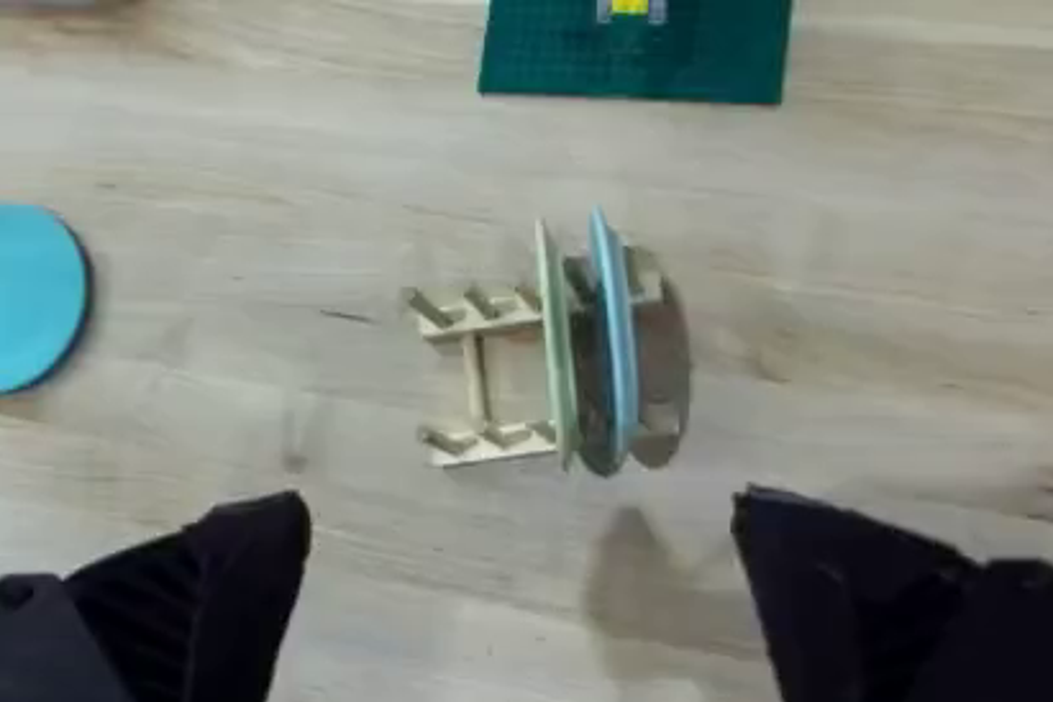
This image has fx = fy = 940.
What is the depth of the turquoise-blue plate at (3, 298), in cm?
57.8
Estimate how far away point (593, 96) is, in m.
0.496
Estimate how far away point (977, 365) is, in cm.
44.3
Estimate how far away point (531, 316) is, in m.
0.473
